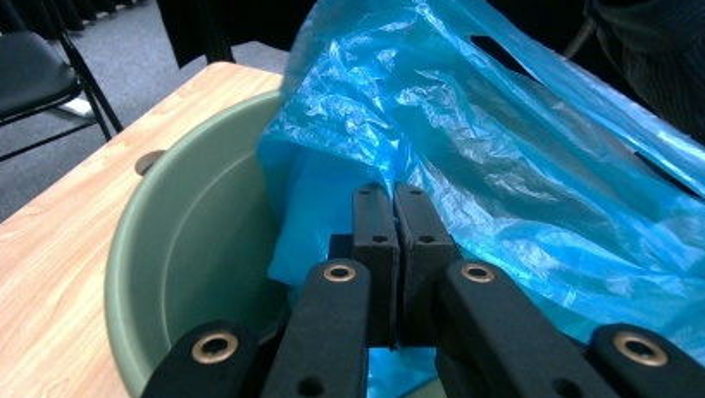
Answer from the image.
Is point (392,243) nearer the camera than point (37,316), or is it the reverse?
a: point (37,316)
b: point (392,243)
b: point (392,243)
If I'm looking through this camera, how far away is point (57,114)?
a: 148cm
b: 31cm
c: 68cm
a: 148cm
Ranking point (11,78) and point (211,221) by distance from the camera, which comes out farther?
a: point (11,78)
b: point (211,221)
a: point (11,78)
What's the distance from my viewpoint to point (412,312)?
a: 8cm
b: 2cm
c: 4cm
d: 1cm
a: 8cm
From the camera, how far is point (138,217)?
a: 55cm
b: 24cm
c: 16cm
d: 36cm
c: 16cm
